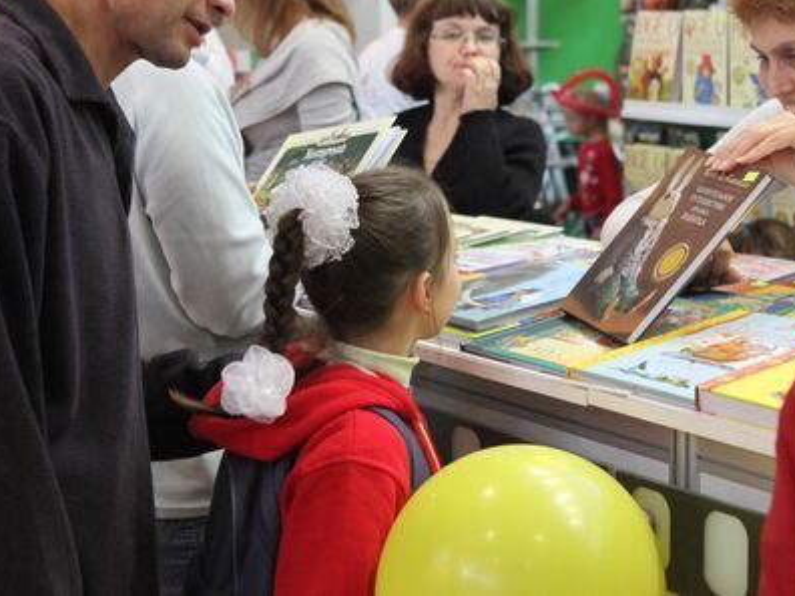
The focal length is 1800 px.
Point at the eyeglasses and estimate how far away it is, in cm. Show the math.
Location: (462, 35)
Edges: (430, 33), (504, 39)
Span in the image = √((504 - 430)² + (39 - 33)²) = 74 px
Actual span ≈ 13.2 cm
Distance = focal length × actual span / span in the image = 1800 × 13.2 / 74 = 321.1 cm
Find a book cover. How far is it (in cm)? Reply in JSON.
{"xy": [699, 354], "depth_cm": 215.1}
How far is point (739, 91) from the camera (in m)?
3.79
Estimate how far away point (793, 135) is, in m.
2.24
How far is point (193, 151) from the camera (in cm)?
214.8
